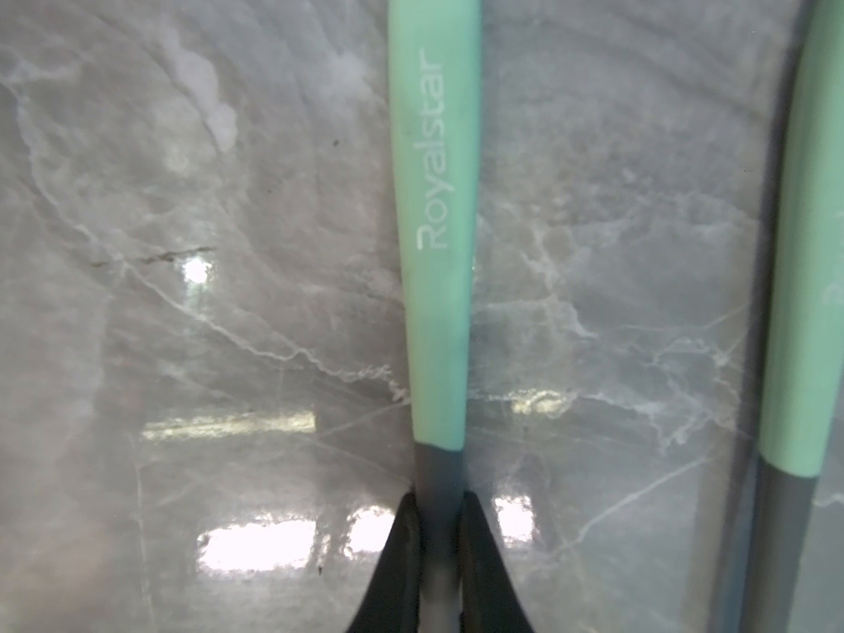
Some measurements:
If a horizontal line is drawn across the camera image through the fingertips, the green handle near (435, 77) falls above it.
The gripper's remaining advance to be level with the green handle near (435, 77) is 0.017 metres.
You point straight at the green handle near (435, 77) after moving 0.002 metres left and 0.095 metres up.
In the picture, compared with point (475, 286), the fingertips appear lower.
